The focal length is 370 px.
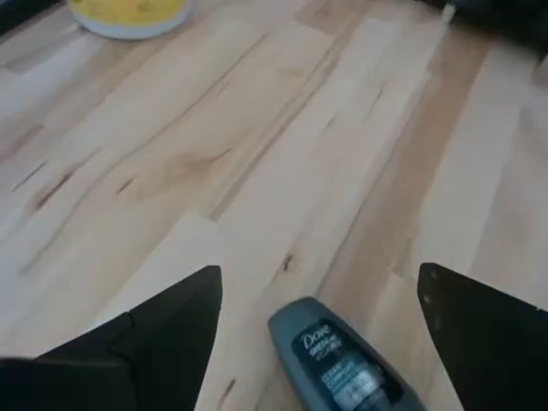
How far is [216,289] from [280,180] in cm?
16.4

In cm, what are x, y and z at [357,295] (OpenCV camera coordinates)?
(5.0, 5.3, 21.7)

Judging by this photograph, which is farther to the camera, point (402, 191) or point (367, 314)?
point (402, 191)

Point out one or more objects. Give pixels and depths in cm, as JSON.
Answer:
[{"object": "dark grey bottle", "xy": [330, 360], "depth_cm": 16.9}]

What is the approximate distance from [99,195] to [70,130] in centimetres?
6.3

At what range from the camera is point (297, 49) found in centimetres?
32.7

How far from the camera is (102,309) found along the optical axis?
0.21 meters

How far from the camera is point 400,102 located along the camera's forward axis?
0.30 metres

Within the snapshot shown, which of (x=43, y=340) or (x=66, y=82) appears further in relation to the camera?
(x=66, y=82)

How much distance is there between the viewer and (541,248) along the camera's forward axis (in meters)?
0.24

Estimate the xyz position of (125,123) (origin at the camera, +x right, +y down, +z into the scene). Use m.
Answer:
(-0.108, -0.059, 0.275)

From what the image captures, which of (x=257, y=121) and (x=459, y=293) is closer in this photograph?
(x=459, y=293)

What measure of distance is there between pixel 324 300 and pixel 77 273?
144 mm

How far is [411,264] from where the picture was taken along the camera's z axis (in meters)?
0.23

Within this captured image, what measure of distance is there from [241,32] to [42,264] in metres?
0.25

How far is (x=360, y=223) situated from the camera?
0.24 metres

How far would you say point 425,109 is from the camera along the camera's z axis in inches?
11.72

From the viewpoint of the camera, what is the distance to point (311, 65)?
31.7cm
